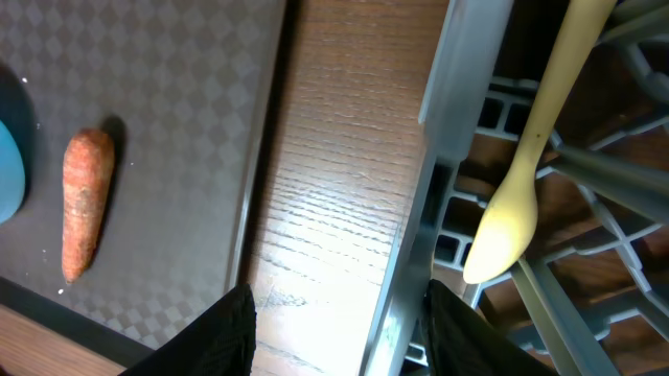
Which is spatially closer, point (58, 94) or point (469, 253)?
point (469, 253)

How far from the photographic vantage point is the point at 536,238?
168 mm

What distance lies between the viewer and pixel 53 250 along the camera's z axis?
10.67 inches

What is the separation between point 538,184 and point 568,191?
0.043 feet

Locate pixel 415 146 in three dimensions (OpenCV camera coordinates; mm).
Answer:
(44, -21, 176)

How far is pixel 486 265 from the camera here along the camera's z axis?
14.6 centimetres

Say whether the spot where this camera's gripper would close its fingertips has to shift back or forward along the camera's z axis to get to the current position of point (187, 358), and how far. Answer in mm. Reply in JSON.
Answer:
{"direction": "back", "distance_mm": 38}

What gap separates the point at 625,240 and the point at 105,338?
349 millimetres

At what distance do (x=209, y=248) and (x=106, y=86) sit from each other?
0.411 ft

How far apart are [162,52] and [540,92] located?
0.201m

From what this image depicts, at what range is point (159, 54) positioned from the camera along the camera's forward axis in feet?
0.666

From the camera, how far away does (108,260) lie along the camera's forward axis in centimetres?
25.6

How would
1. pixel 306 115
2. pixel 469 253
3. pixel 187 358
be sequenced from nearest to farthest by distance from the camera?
pixel 187 358
pixel 469 253
pixel 306 115

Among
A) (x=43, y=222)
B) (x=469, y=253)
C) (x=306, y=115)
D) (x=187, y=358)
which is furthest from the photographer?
(x=43, y=222)

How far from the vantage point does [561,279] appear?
17.0 centimetres

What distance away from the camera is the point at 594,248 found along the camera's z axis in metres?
0.157

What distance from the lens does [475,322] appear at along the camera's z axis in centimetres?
6.9

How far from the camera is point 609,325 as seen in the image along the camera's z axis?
0.162 m

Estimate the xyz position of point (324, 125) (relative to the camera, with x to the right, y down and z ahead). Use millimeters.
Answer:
(-4, -33, 187)

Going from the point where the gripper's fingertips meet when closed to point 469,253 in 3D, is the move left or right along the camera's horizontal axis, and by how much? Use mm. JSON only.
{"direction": "right", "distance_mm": 61}

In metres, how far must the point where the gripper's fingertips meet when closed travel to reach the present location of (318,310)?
0.130

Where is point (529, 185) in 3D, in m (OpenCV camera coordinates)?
(0.081, 0.000, 0.138)

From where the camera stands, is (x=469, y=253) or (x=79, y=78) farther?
(x=79, y=78)

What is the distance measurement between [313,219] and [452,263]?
0.081 m

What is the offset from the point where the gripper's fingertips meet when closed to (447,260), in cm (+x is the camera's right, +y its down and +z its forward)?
(5.7, 0.1, 7.0)

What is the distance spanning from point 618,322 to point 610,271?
26 mm

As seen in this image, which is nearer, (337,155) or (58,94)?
(337,155)
